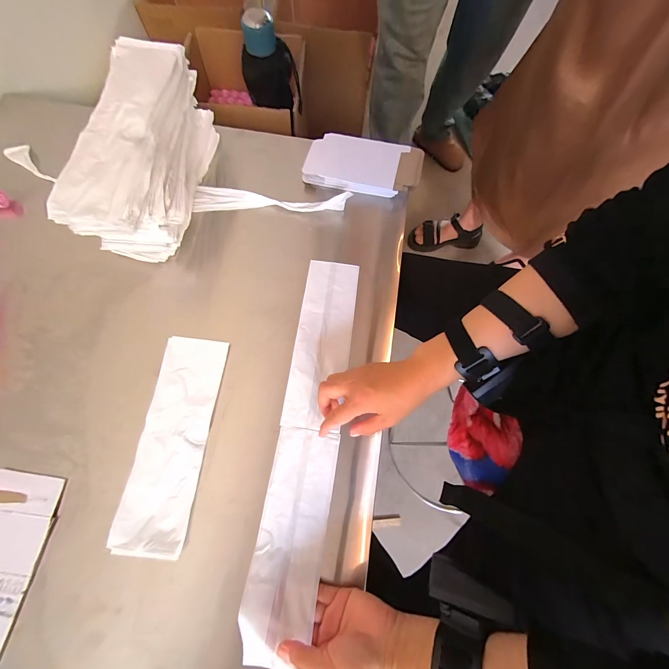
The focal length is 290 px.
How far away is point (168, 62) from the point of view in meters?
0.38

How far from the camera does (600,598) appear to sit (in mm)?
262

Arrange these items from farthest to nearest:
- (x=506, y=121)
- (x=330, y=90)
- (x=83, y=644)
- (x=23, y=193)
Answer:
(x=330, y=90)
(x=506, y=121)
(x=23, y=193)
(x=83, y=644)

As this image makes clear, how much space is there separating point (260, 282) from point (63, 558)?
1.311 ft

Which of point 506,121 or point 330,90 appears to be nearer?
point 506,121

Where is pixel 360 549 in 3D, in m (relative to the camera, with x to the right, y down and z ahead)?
(0.030, 0.247, 0.337)

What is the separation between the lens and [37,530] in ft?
1.12

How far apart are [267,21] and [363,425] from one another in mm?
790

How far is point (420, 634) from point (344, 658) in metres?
0.07

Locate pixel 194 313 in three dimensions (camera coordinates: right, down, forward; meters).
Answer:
(-0.205, -0.031, 0.427)

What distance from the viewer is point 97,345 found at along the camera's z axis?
0.41 m

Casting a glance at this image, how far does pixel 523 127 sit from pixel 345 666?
0.93 metres

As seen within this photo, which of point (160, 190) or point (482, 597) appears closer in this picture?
point (482, 597)

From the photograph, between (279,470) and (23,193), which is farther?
(23,193)

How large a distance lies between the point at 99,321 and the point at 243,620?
41.8cm

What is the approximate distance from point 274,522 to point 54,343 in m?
0.39

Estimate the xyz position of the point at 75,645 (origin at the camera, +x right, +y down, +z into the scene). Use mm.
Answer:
(-270, 325, 306)

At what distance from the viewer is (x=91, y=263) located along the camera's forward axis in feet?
1.50

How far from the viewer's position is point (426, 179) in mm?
1156

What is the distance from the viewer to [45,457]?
0.37 meters

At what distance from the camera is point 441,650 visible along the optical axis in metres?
0.24

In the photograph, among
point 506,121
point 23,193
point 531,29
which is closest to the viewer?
point 23,193

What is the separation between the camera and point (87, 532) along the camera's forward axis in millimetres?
340
